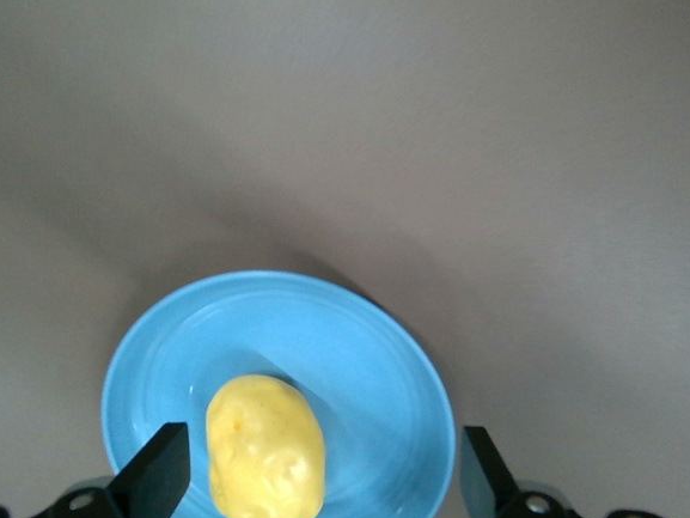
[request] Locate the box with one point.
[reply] Not visible.
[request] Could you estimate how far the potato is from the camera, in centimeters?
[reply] 22.3 centimetres.
